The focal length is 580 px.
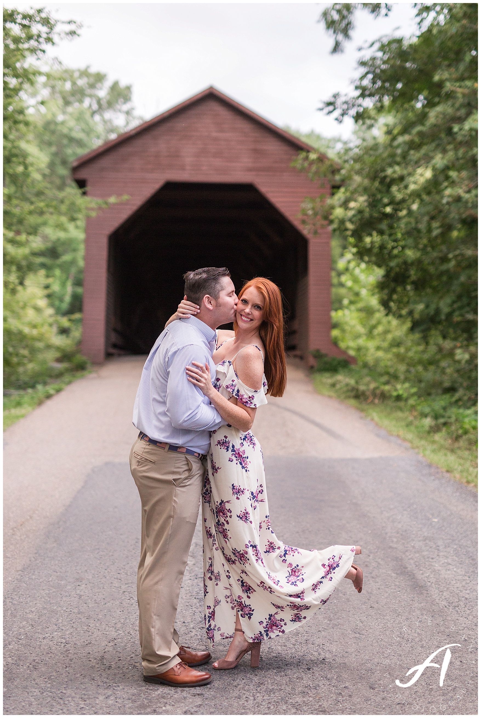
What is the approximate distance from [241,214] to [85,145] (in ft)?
80.6

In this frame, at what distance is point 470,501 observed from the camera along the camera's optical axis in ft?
19.8

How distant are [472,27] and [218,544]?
389 inches

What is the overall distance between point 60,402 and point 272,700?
9.06 metres

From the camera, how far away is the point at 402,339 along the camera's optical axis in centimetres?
1844

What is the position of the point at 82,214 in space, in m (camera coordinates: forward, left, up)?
(14.20, 3.84, 3.53)

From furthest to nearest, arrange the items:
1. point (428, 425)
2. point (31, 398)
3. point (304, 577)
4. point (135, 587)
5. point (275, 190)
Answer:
point (275, 190) > point (31, 398) > point (428, 425) > point (135, 587) > point (304, 577)

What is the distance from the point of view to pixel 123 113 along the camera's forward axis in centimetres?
4591

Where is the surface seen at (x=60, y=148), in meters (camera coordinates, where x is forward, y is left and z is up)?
(38.84, 12.01, 14.02)

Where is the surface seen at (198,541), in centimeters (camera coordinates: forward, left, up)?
(501, 36, -157)

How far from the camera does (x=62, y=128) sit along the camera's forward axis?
3791cm

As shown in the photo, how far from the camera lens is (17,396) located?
11.7 meters

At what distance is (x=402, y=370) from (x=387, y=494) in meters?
7.37

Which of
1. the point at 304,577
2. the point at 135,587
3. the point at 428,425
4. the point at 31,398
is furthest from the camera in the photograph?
the point at 31,398

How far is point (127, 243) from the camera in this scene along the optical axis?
2109 cm

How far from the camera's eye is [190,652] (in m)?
3.00

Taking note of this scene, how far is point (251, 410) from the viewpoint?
2936 millimetres

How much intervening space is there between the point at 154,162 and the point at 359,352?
13542 millimetres

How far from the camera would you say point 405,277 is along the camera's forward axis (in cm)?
1309

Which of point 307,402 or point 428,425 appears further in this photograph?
point 307,402

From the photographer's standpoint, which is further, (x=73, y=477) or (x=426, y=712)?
(x=73, y=477)

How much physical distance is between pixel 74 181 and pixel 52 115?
69.8 feet

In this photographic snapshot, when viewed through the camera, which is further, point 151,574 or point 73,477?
point 73,477
